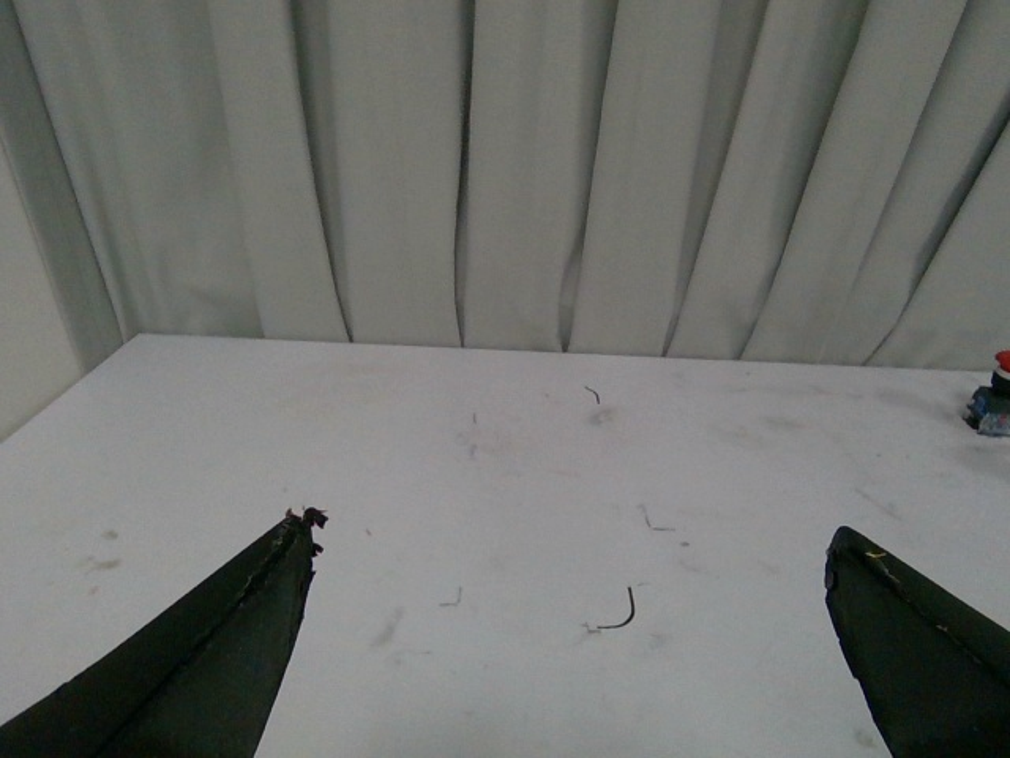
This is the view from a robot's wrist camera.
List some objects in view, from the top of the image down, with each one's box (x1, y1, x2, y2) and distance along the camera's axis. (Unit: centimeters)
gray curtain: [0, 0, 1010, 368]; 57.9 cm
blue bottle with red cap: [964, 351, 1010, 436]; 58.5 cm

